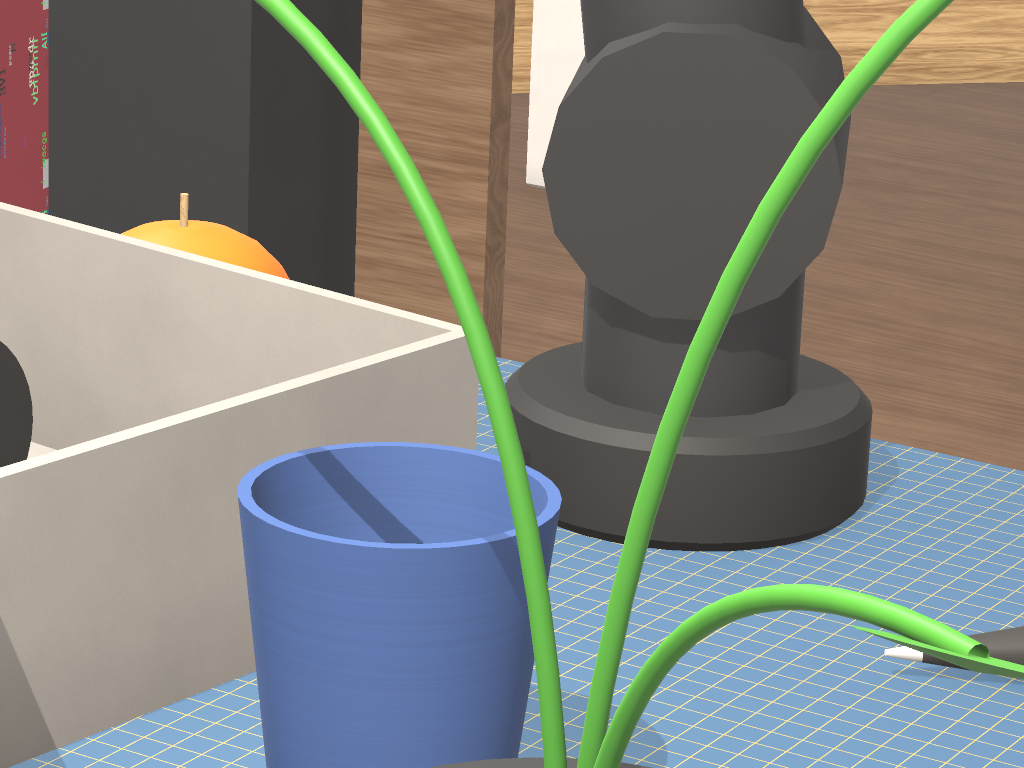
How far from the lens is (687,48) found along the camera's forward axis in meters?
0.962

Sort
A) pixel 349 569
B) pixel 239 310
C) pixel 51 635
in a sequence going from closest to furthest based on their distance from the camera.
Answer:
pixel 349 569 < pixel 51 635 < pixel 239 310

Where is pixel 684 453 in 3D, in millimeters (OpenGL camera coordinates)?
(50, -20, -987)

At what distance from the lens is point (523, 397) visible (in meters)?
1.023

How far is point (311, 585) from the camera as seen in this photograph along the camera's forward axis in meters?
0.730

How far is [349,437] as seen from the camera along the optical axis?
35.71 inches

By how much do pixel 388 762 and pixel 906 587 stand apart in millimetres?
275

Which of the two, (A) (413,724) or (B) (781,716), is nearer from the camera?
(A) (413,724)

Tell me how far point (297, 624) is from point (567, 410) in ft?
0.929

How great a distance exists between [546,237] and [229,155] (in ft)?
3.410

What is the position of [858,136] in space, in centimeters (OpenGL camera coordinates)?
(44.6, 31.9, -440.7)

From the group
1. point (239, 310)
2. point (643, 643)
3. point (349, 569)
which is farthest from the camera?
point (239, 310)

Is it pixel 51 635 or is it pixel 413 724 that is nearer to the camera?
pixel 413 724

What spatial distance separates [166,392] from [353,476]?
0.795 ft

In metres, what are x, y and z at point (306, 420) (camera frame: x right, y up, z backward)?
(-0.054, -0.010, -0.892)

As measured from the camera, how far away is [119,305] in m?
1.023

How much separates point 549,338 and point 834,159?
98.74 inches

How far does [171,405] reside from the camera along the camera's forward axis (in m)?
1.018

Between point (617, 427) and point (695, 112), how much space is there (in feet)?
0.315

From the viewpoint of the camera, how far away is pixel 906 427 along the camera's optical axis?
3.237m

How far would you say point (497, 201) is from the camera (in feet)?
9.452

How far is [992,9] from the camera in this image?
472.8 centimetres
